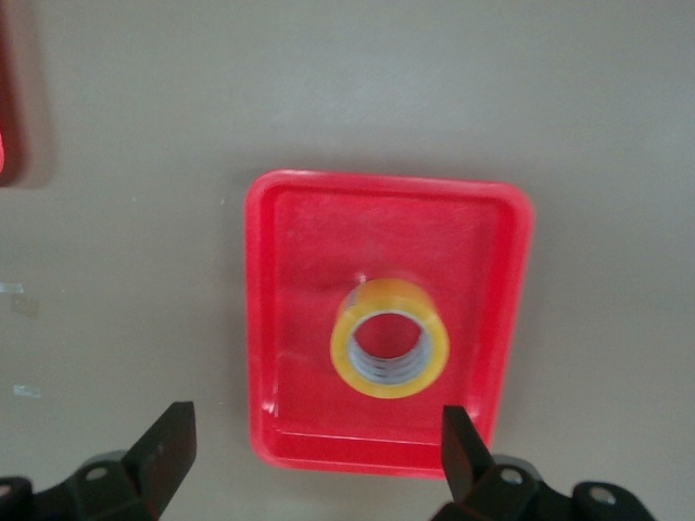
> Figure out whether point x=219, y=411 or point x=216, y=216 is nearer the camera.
Point x=216, y=216
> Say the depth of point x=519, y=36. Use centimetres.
36 centimetres
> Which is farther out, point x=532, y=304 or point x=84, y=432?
Point x=84, y=432
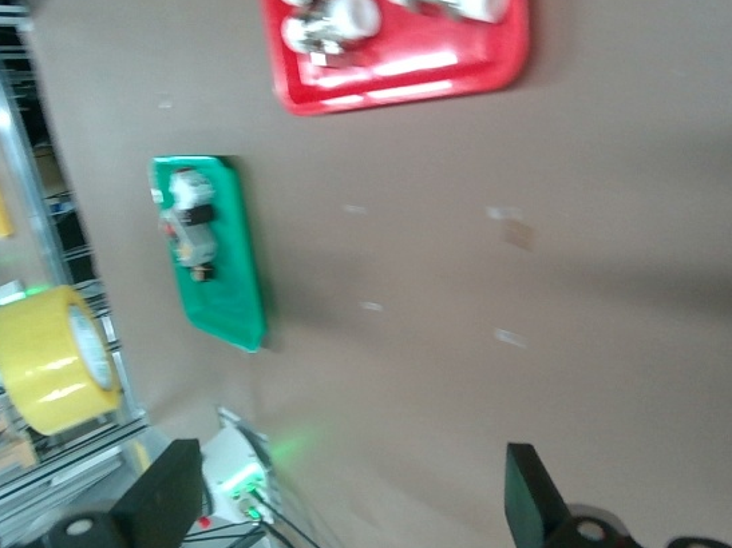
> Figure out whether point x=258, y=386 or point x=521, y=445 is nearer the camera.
Point x=521, y=445
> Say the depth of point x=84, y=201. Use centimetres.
142 centimetres
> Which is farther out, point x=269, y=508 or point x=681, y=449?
Point x=269, y=508
